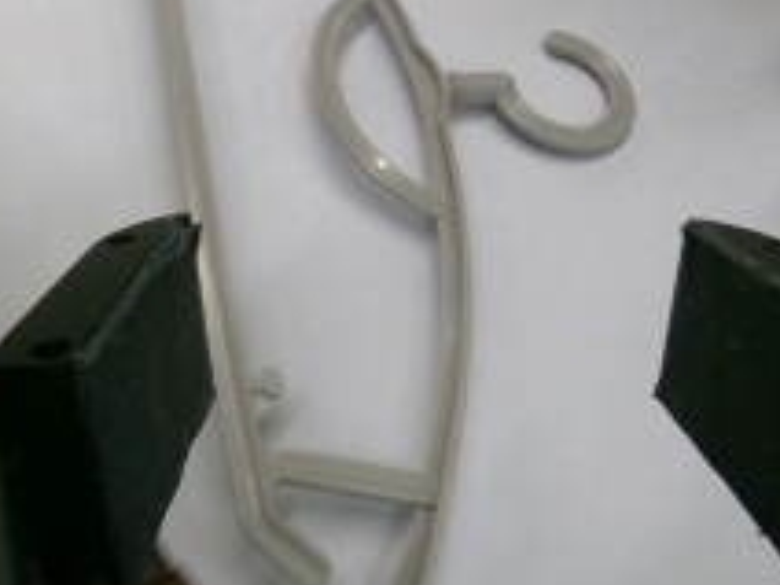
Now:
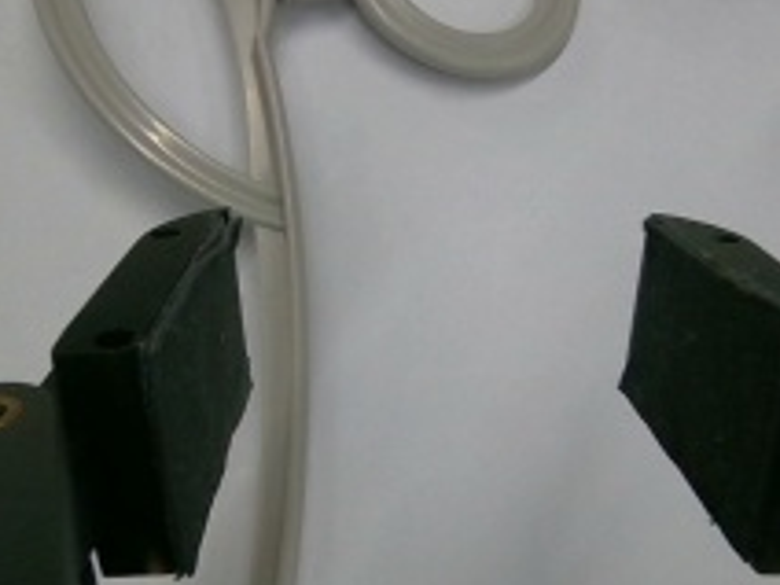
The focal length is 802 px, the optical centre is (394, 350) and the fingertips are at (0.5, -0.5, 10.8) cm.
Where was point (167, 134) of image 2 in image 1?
[386, 164]
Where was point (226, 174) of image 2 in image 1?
[420, 188]
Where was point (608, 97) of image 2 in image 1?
[656, 169]
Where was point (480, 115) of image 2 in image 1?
[573, 177]
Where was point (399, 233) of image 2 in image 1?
[524, 235]
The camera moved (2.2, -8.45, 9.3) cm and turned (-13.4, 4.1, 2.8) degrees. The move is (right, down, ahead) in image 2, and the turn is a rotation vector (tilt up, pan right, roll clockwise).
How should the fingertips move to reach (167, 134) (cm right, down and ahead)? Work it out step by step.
In image 1: (386, 164)
Lens distortion: small
Corrected for the turn = (386, 164) rotated by (13.4, -4.1, -2.8) degrees = (310, -48)
Disparity in y = -48 − 134 = -182 px
Pixels from centre = -48 − 350 = -398 px
Depth = (focal length × move down − pixels from centre × move ahead) / disparity = (802 × (-8.45) − (-398) × 9.3) / (-182) = (-6776.9 − (-3701.4)) / (-182) = -3075.5 / (-182) = 16.9 cm
Right of the camera = (x − centre x) × depth / focal length = (167 − 394) × 16.9 / 802 = -4.8 cm
Down from the camera = (y − centre y) × depth / focal length = (134 − 350) × 16.9 / 802 = -4.6 cm
Offset = (right, down, depth) − fingertips = (-4.8, -4.6, 16.9) − (0.5, -0.5, 10.8) = (-5.3, -4.1, 6.1) cm
If I closed now, would that point be between the fingertips? no
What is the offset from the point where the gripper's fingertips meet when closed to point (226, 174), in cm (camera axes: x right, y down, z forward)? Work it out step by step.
In image 1: (420, 188)
Lens distortion: small
Corrected for the turn = (420, 188) rotated by (13.4, -4.1, -2.8) degrees = (349, -21)
Disparity in y = -21 − 174 = -195 px
Pixels from centre = -21 − 350 = -371 px
Depth = (focal length × move down − pixels from centre × move ahead) / disparity = (802 × (-8.45) − (-371) × 9.3) / (-195) = (-6776.9 − (-3450.3)) / (-195) = -3326.6 / (-195) = 17.1 cm
Right of the camera = (x − centre x) × depth / focal length = (226 − 394) × 17.1 / 802 = -3.6 cm
Down from the camera = (y − centre y) × depth / focal length = (174 − 350) × 17.1 / 802 = -3.8 cm
Offset = (right, down, depth) − fingertips = (-3.6, -3.8, 17.1) − (0.5, -0.5, 10.8) = (-4.1, -3.3, 6.3) cm
If I closed now, would that point be between the fingertips? no
